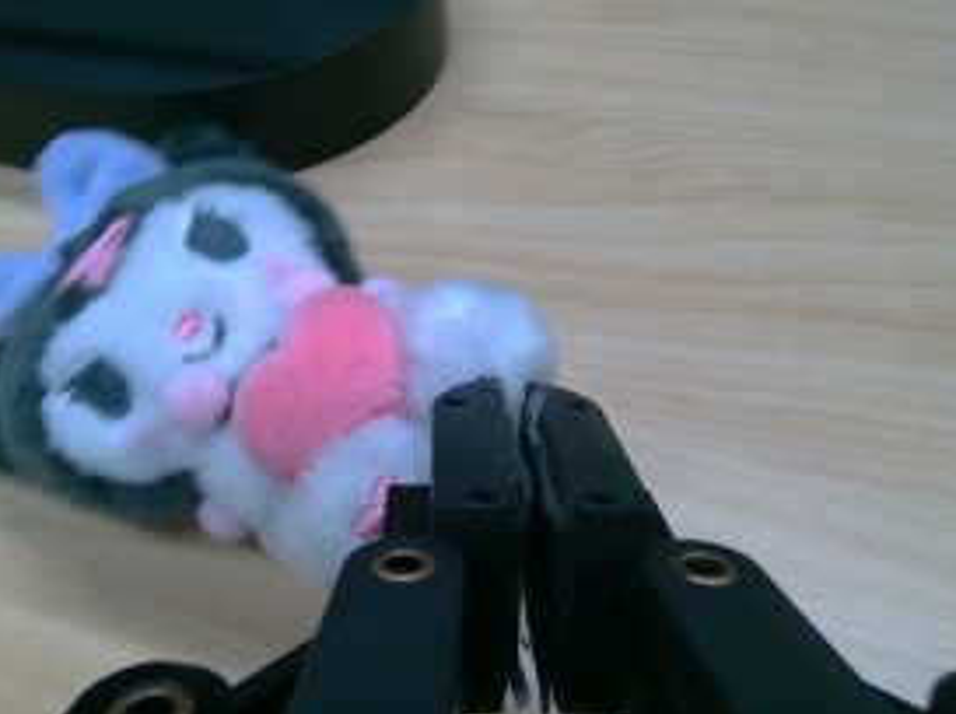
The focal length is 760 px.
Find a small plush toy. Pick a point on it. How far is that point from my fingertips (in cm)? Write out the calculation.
Where the fingertips would meet: pixel (507, 463), depth: about 11.2 cm
Small plush toy: pixel (204, 379), depth: about 11.1 cm
Forward = object depth - fingertip depth = 11.1 - 11.2 = -0.1 cm
Right of the fingertips: about -4.4 cm
Down from the fingertips: about -1.2 cm
Straight-line distance = sqrt(forward^2 + right^2 + down^2) = sqrt((-0.1)^2 + (-4.4)^2 + (-1.2)^2) = 4.6 cm
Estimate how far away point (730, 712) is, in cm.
5.5
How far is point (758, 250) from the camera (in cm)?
19.1
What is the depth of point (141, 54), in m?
0.258
